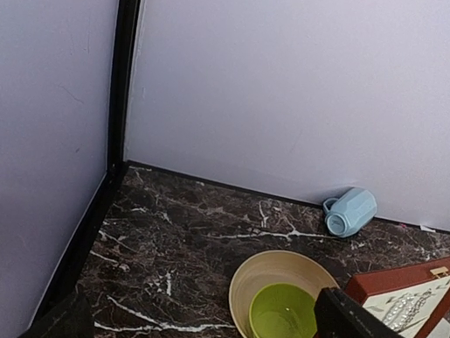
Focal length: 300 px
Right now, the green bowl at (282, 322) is 36.4 centimetres from the gripper tips.
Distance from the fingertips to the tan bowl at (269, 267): 41.0 centimetres.
